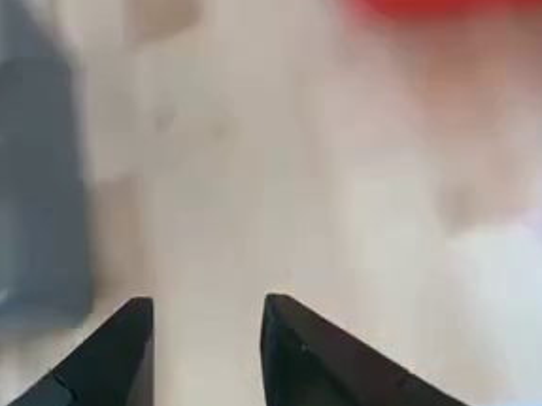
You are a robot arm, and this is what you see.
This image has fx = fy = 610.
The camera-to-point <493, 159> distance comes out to 0.288 metres.
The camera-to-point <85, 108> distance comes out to 0.348 metres.
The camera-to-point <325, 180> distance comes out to 0.302 metres.
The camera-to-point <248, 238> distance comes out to 0.302 metres.
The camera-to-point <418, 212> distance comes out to 0.288 metres.
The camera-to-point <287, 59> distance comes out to 0.326 metres.
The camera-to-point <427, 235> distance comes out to 0.285 metres.
